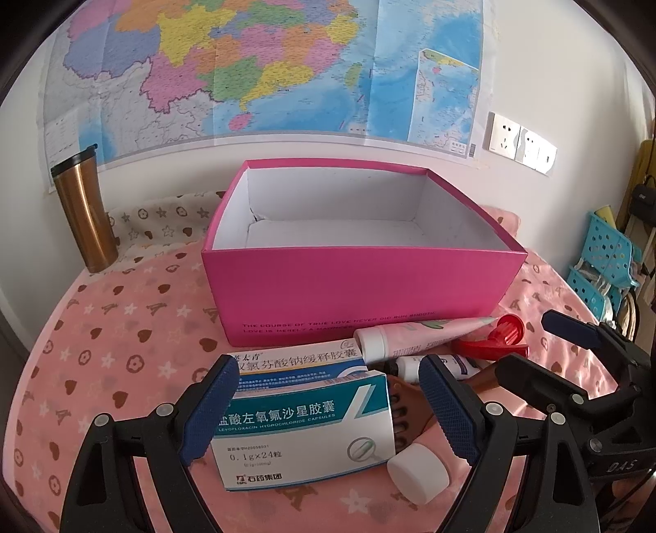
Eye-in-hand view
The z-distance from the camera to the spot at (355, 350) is 8 in.
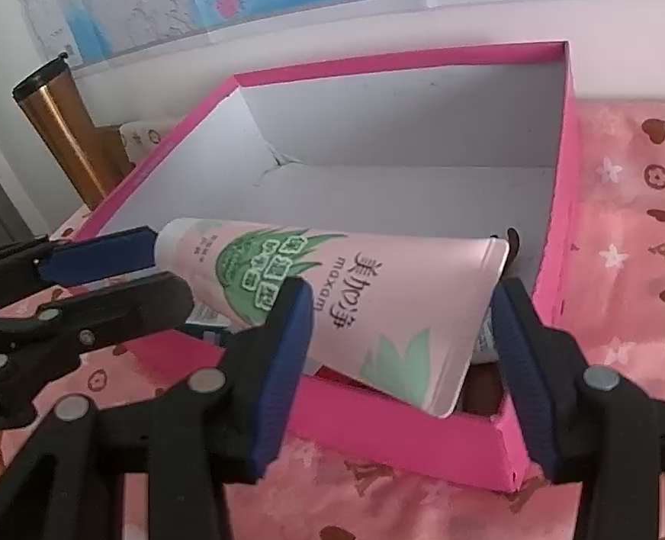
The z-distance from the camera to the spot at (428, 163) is 15 in.
